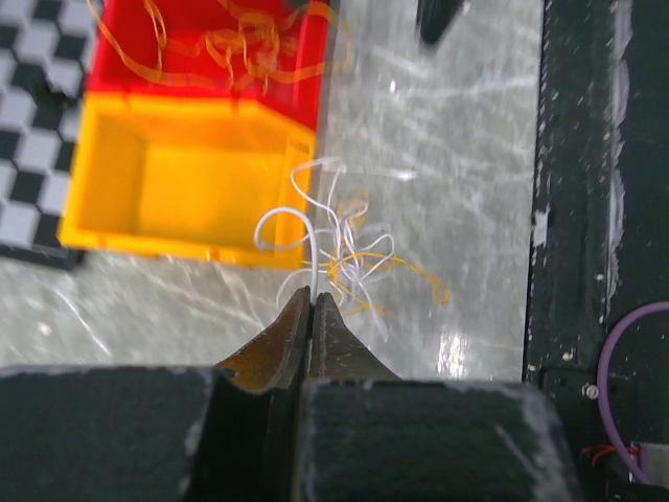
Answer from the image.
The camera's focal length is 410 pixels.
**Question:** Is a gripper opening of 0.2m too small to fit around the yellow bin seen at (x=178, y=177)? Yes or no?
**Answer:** no

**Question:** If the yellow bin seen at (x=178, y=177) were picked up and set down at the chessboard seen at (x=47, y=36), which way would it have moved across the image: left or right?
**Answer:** left

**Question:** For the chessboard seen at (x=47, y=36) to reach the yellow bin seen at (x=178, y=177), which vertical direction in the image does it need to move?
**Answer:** down

